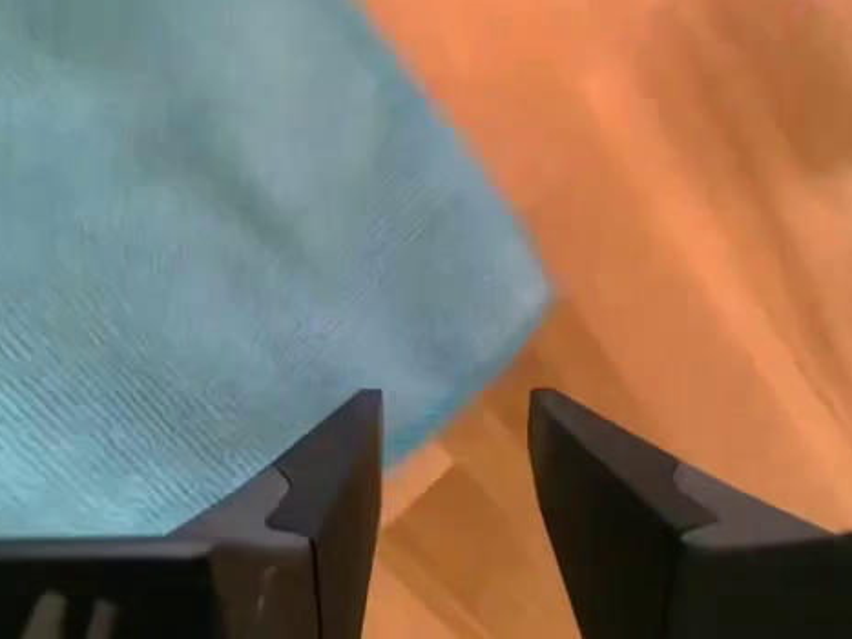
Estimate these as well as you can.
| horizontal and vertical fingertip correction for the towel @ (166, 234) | 6 centimetres to the left; 3 centimetres up |
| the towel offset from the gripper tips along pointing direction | 3 centimetres |
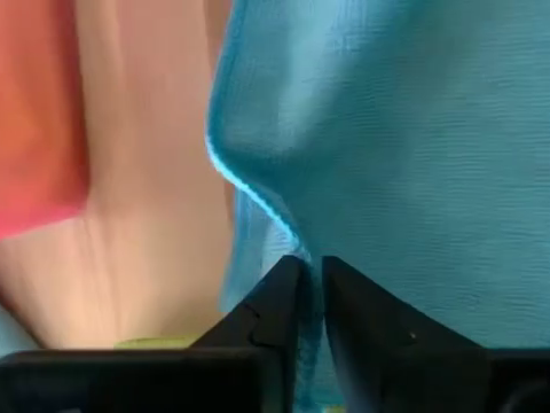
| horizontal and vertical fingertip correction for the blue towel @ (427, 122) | 4 centimetres to the right; 4 centimetres up |
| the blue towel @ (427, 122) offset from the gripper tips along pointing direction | 2 centimetres |
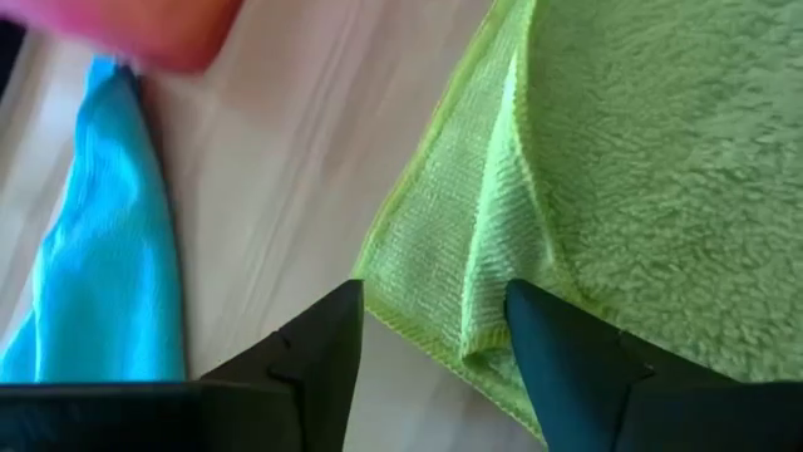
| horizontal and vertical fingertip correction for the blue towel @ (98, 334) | 14 centimetres to the left; 4 centimetres down |
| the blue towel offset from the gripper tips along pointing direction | 5 centimetres |
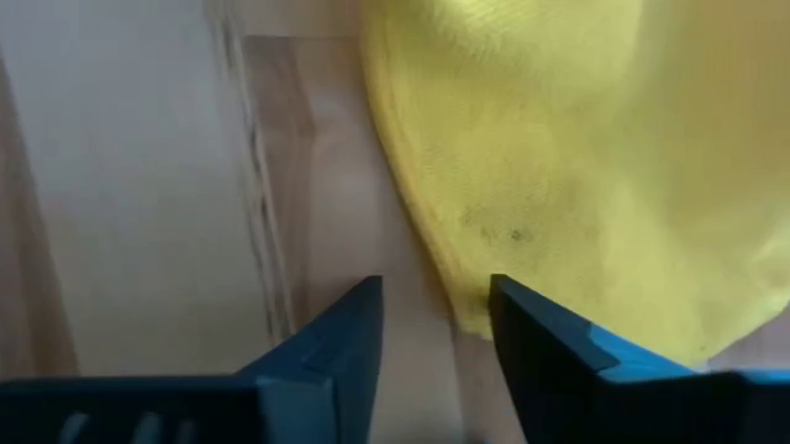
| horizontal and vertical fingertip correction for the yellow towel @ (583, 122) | 5 centimetres to the right; 4 centimetres up |
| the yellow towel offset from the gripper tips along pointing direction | 3 centimetres |
